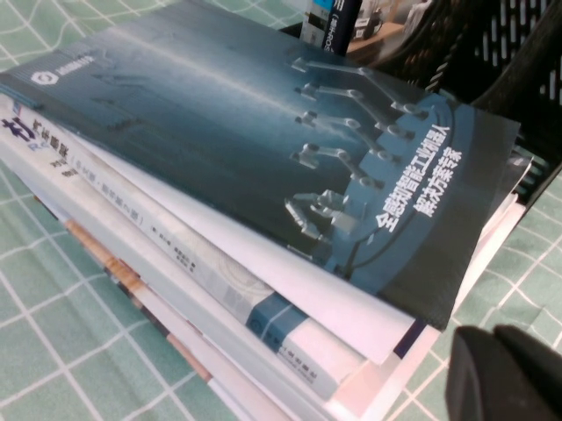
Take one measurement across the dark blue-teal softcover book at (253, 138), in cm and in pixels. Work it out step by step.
True size ≈ 28.7 cm
Edges: (43, 57), (481, 227)
Apparent size = √((481 − 43)² + (227 − 57)²) = 470 px
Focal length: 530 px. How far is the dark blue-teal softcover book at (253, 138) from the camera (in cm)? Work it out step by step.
Distance = focal length × true size / apparent size = 530 × 28.7 / 470 = 32.4 cm
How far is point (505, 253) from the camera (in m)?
0.462
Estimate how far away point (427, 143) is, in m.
0.352
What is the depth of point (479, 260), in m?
0.325
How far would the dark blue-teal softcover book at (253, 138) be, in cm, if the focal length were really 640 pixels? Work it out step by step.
Distance = focal length × true size / apparent size = 640 × 28.7 / 470 = 39.1 cm
